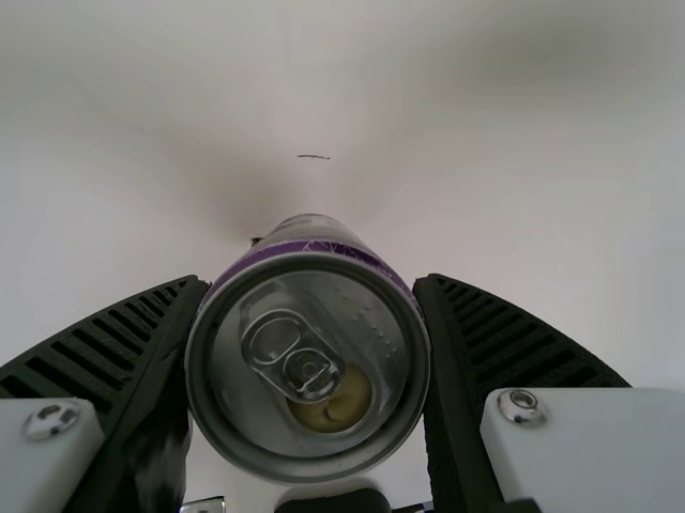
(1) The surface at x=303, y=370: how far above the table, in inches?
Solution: around 8.5 inches
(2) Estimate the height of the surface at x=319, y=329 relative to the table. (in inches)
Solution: around 8.4 inches
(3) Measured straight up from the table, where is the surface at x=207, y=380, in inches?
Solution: around 8.2 inches
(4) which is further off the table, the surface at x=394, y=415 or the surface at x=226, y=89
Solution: the surface at x=394, y=415
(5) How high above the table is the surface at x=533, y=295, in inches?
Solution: around 0.0 inches
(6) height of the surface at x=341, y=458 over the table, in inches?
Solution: around 8.4 inches
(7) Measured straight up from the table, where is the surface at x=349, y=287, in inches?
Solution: around 8.4 inches
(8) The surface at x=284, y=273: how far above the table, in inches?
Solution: around 8.4 inches
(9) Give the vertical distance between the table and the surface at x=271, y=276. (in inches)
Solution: around 8.3 inches
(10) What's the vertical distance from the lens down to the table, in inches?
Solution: around 12.1 inches
